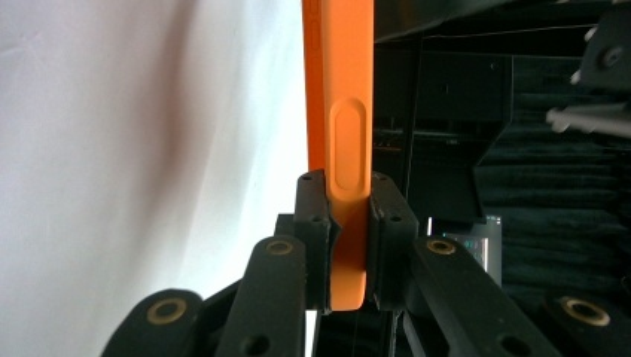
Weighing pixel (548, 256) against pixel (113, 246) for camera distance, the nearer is pixel (113, 246).
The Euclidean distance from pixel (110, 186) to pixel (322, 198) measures 0.07 m.
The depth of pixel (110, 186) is 0.11 m.
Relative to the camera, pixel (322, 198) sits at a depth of 0.09 m.
